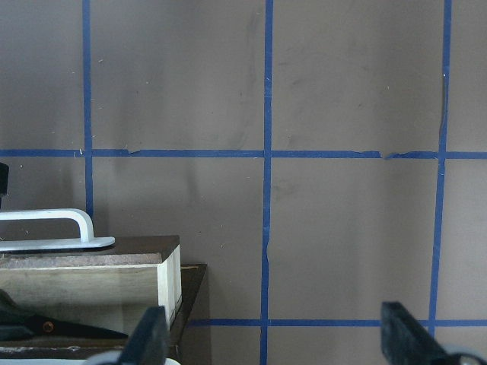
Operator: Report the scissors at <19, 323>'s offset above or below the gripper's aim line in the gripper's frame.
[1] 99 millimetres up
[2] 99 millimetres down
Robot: 2
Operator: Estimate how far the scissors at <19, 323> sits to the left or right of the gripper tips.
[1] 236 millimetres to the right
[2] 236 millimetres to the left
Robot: 2
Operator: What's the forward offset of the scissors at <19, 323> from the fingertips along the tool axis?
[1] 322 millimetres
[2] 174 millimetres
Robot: 2
